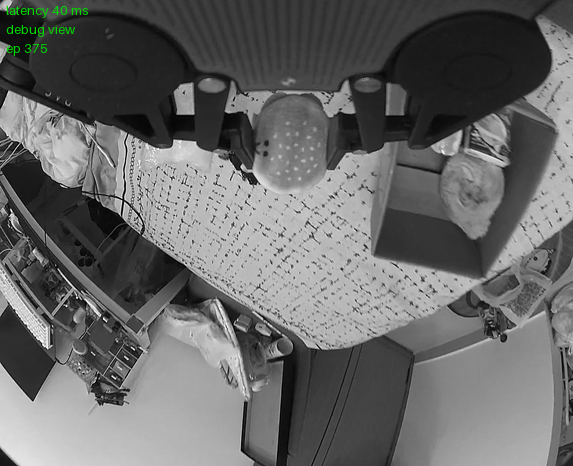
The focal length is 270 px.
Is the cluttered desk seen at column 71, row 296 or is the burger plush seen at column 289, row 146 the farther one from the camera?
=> cluttered desk
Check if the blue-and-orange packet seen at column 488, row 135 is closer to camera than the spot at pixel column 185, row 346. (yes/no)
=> Yes
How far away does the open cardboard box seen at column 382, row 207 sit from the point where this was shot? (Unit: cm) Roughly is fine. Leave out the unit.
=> 25
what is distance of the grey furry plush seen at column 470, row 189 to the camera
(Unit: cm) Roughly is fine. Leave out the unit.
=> 24
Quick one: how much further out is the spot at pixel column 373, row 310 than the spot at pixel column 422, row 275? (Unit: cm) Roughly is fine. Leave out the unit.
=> 9
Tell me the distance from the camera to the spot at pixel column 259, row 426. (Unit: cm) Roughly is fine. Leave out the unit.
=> 79
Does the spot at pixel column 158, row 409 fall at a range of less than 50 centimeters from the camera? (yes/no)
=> No
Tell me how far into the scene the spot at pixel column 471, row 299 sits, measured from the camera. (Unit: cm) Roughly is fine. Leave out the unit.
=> 101
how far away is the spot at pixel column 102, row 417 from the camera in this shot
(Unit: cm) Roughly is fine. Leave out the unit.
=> 62
